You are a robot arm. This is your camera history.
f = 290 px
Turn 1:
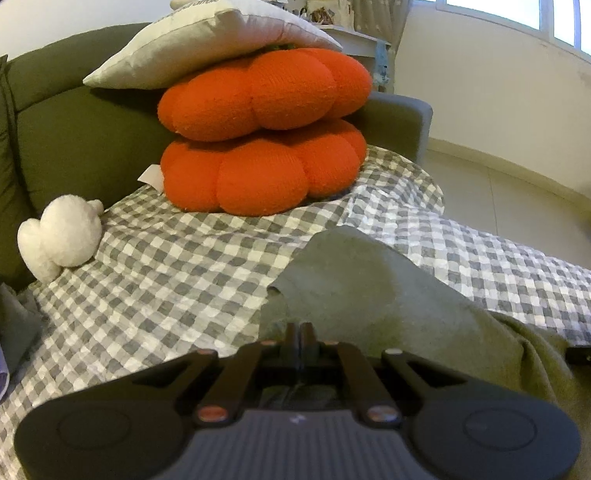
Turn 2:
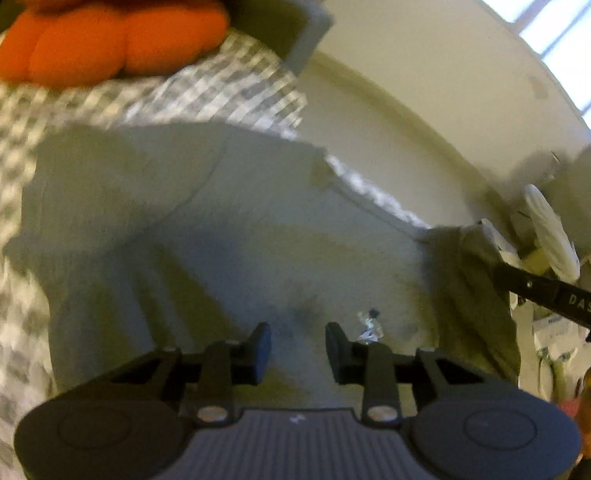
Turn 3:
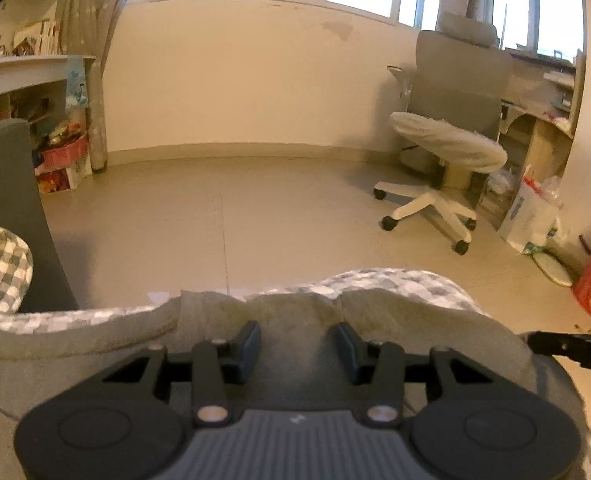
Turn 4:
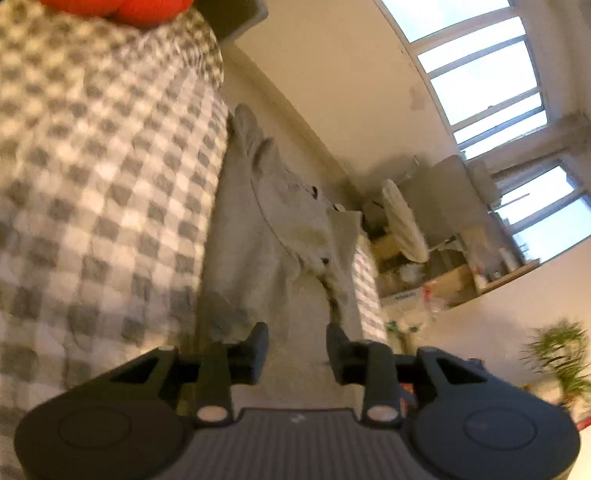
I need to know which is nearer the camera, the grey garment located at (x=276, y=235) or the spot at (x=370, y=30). the grey garment located at (x=276, y=235)
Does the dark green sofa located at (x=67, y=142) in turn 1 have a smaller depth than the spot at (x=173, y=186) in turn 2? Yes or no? no
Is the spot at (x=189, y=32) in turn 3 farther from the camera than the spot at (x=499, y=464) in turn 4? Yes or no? yes
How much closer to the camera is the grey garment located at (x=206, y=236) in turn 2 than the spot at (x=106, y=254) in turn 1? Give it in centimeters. 16.4cm
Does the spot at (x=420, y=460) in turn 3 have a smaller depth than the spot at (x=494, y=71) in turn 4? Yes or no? yes
